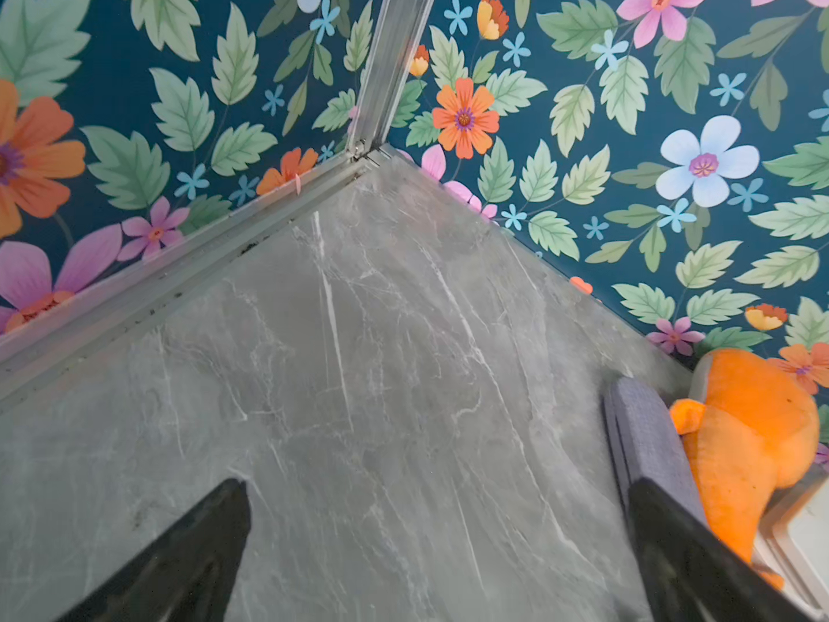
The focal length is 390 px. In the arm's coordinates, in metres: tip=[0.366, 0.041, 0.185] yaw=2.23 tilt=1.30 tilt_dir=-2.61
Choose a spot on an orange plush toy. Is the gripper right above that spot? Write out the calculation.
Orange plush toy: pixel (745, 421)
Where the gripper would land: (309, 610)
Offset right in the image: about 0.344 m
Offset up in the image: about 0.134 m
Image right, in the arm's axes = (cos(yaw), sin(yaw)) = (cos(2.23), sin(2.23)) = (-0.612, 0.790)
Image up, in the arm's axes = (-sin(yaw), cos(yaw)) = (-0.790, -0.612)
Move = offset right * image right + offset up * image up = 0.344 * (-0.612, 0.790) + 0.134 * (-0.790, -0.612) = (-0.316, 0.190) m
Goal = tip + move = (0.366, 0.041) + (-0.316, 0.190) = (0.050, 0.231) m
Distance to move = sqrt((-0.316)^2 + 0.190^2) = 0.369 m
Lined up (within 0.02 m)? 0.369 >= 0.02, so no
